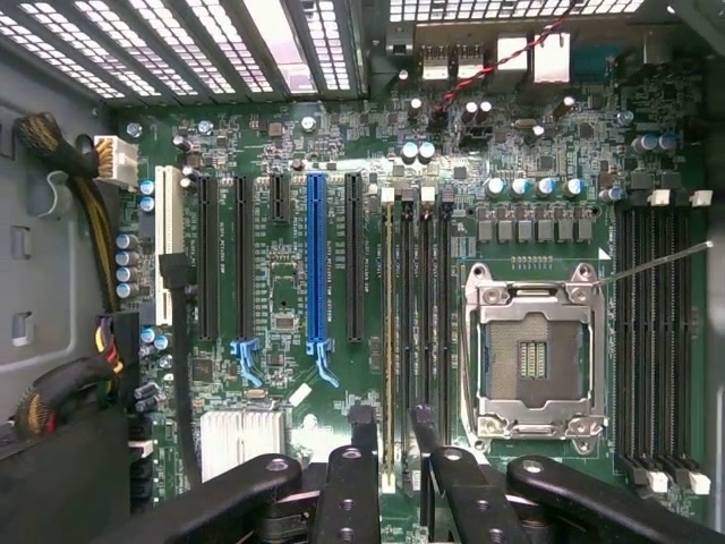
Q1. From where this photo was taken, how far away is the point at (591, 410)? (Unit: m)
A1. Around 0.236 metres

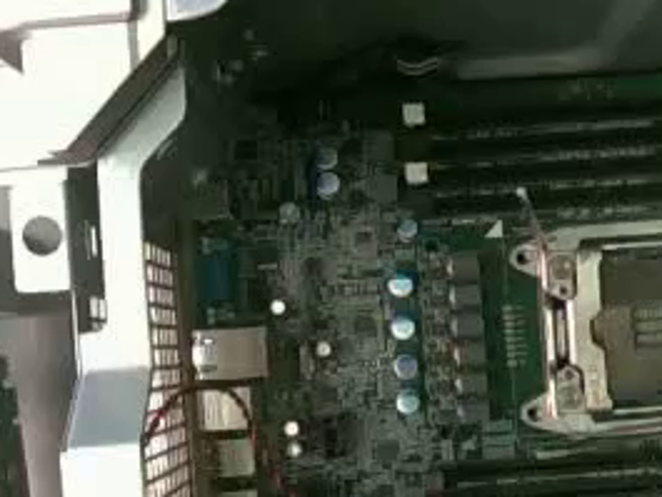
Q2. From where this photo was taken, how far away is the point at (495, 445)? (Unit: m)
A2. Around 0.345 metres

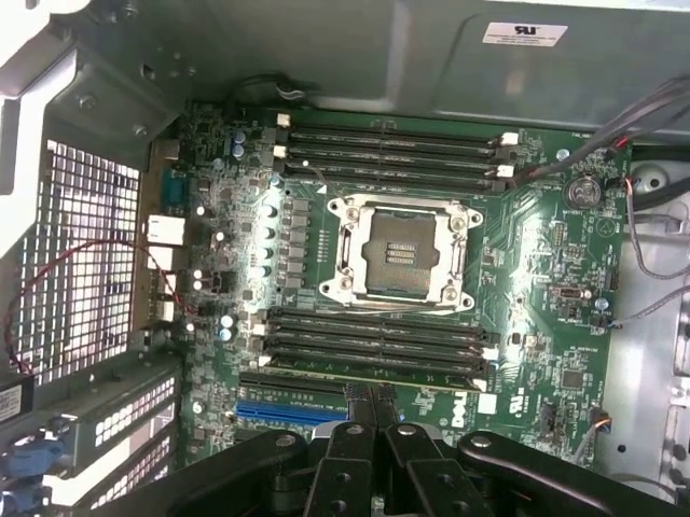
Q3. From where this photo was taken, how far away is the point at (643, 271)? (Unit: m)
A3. Around 0.275 metres

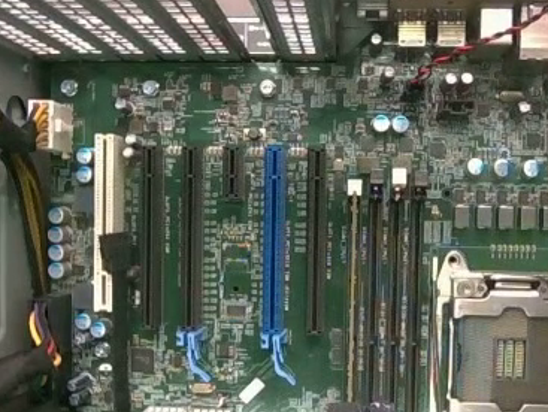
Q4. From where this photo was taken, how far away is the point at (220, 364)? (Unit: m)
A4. Around 0.295 metres

